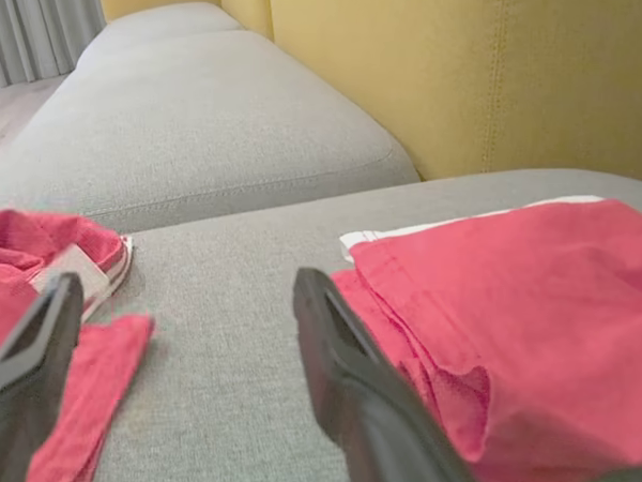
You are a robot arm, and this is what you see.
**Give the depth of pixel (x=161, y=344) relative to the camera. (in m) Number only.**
0.261

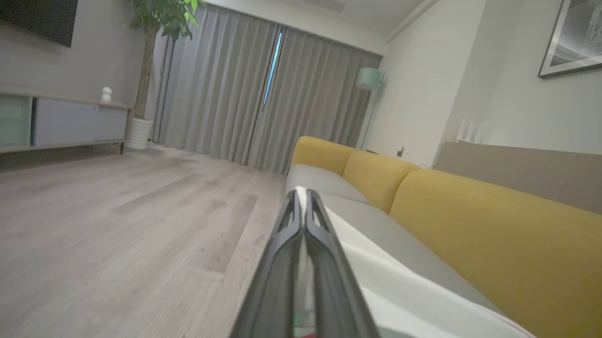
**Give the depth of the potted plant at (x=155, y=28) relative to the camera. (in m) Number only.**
2.438

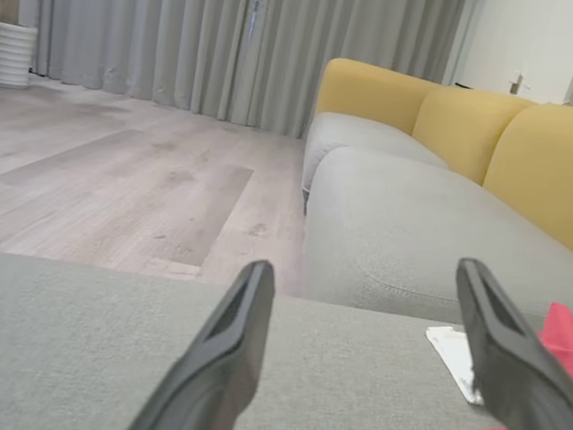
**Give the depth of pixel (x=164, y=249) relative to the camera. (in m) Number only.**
1.354

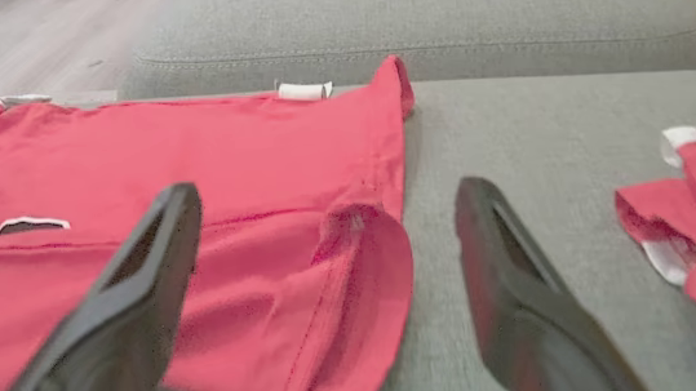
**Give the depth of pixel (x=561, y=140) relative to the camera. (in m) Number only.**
0.317

